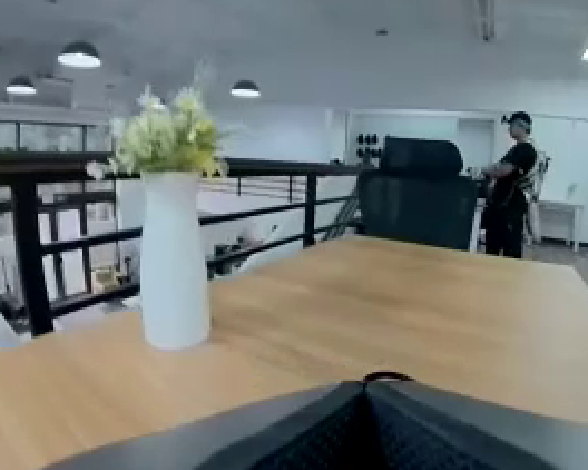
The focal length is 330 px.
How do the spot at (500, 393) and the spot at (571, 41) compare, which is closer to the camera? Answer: The spot at (500, 393)
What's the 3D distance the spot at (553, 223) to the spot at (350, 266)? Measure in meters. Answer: 5.27 metres
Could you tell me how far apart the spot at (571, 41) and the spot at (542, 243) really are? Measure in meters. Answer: 3.39 metres
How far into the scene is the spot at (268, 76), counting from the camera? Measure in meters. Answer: 6.05 metres
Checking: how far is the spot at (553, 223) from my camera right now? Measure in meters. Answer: 4.35 metres
